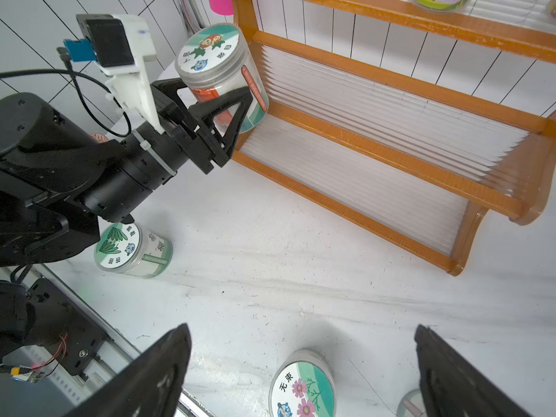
(1) Along the approach vector, what's the offset from the TCP to the flower-lidded jar located at (303, 390)?
[1] 3.9 inches [2] 8.2 inches
Solution: [1]
(2) Along the approach vector, what's the offset from the TCP to the seed container located at (213, 51)?
[1] 10.1 inches [2] 4.8 inches
Solution: [1]
(3) I need to line up with the flower-lidded jar located at (303, 390). How far sideways, in inches?
Solution: 0.1 inches right.
(4) I'm aiming for the seed container located at (213, 51): left or right from here?
[1] left [2] right
Solution: [1]
(5) My hand camera: how far up or down to the flower-lidded jar located at (303, 390) from my aim?
[1] 8.8 inches down [2] 8.8 inches up
Solution: [1]
